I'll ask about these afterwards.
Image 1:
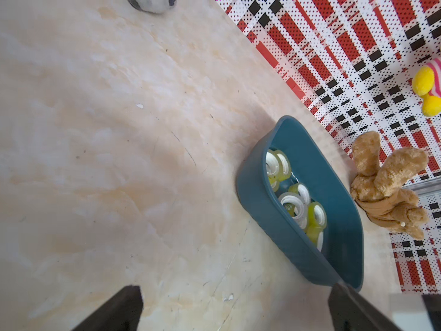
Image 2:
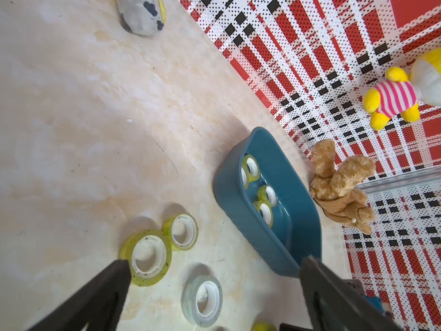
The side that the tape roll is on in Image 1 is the right.
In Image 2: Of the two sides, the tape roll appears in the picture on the left.
